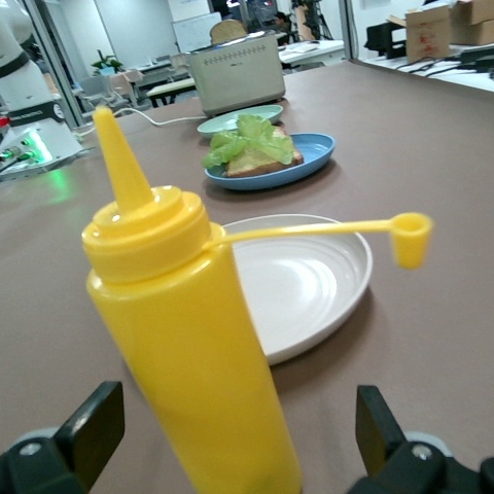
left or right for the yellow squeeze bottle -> left
